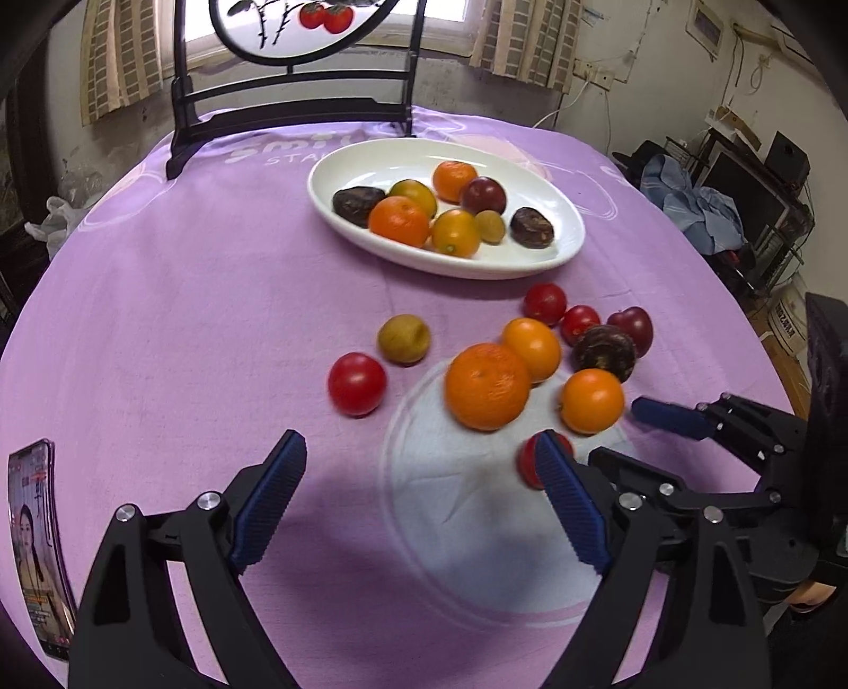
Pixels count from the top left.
- In the camera image, is the small red tomato at (358, 379) up or down from the white plate at (381, 164)?
[a] down
[b] up
- a
- Is the small red tomato at (358, 379) over 0.01 m across?
[a] No
[b] Yes
- b
- Relative to the camera, is the small red tomato at (358, 379) closer or farther than the white plate at (381, 164)?
[a] farther
[b] closer
- b
